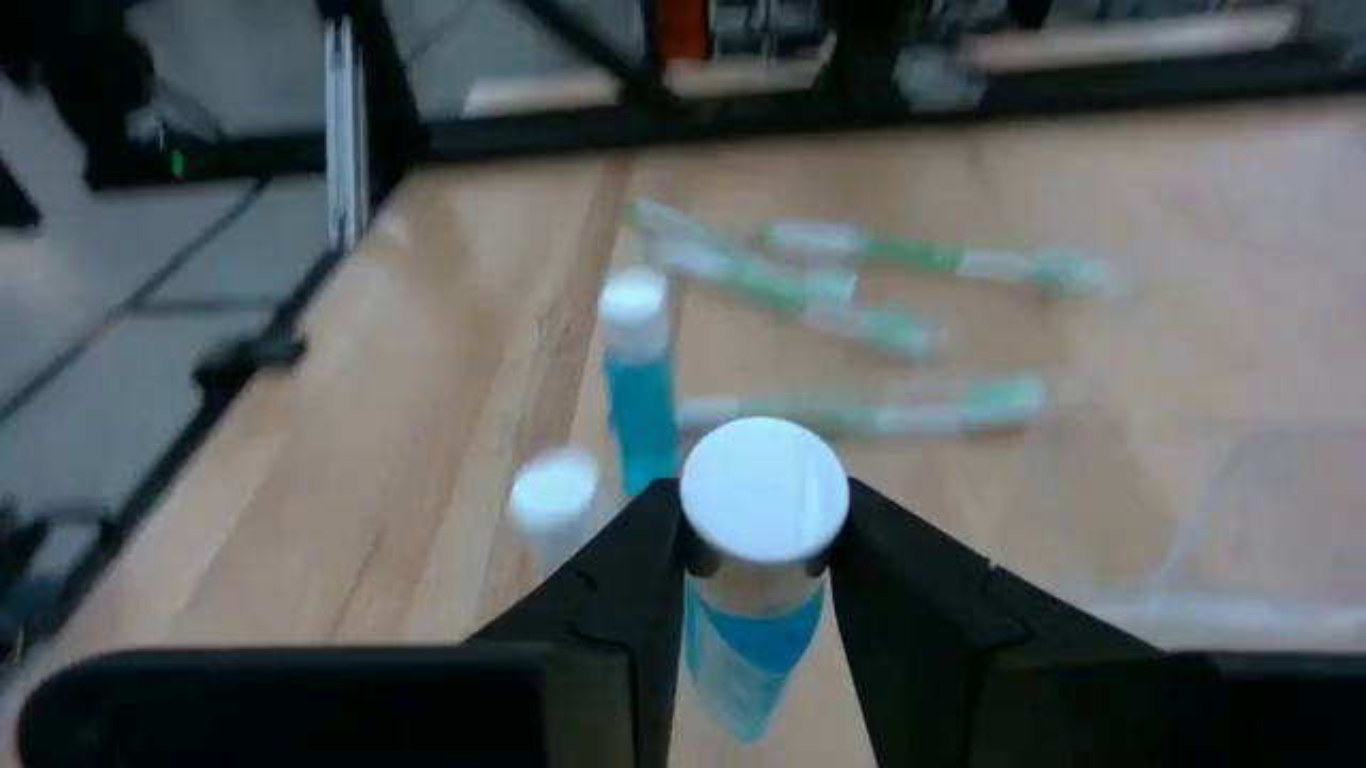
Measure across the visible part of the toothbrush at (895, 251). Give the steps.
True size ≈ 19.2 cm
Edge pixels: (760, 236), (1116, 276)
Apparent size = √((1116 - 760)² + (276 - 236)²) = 358 px
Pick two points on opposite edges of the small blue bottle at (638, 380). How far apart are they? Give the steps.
True size ≈ 2.3 cm
Edge pixels: (607, 383), (671, 378)
Apparent size = √((671 - 607)² + (383 - 378)²) = 64 px
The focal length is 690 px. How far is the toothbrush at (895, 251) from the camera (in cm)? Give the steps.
Distance = focal length · true size / apparent size = 690 · 19.2 / 358 = 37.0 cm
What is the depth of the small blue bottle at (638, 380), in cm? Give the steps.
Distance = focal length · true size / apparent size = 690 · 2.3 / 64 = 24.8 cm
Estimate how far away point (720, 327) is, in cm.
35.5
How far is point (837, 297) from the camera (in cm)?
35.5
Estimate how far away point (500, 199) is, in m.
0.489
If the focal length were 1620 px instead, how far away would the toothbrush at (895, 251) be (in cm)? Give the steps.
Distance = focal length · true size / apparent size = 1620 · 19.2 / 358 = 86.9 cm
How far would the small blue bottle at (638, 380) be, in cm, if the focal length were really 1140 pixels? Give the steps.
Distance = focal length · true size / apparent size = 1140 · 2.3 / 64 = 41.0 cm
